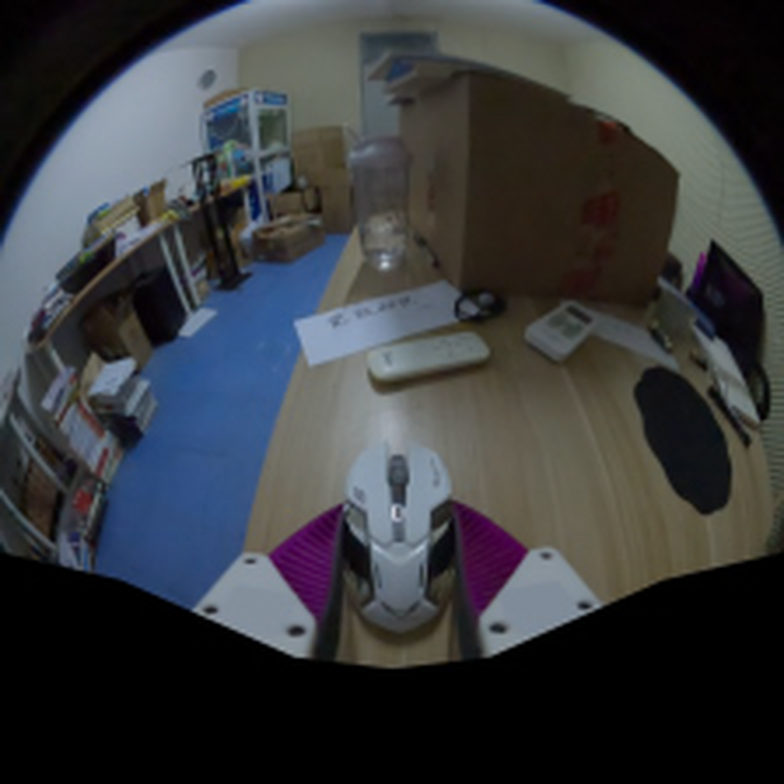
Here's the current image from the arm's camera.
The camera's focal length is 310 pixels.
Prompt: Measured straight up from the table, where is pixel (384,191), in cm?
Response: 13.1

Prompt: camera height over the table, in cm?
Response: 20.3

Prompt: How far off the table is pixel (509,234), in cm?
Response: 9.5

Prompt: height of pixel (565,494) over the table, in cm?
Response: 0.0

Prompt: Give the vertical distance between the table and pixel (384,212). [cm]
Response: 9.6

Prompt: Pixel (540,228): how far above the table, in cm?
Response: 10.9

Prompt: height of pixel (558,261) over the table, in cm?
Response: 6.3

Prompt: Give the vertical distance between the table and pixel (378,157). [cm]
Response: 18.3

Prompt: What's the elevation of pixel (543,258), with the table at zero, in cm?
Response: 6.5

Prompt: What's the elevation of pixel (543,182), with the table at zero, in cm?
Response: 17.4

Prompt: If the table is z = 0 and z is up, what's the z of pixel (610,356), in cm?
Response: 0.0

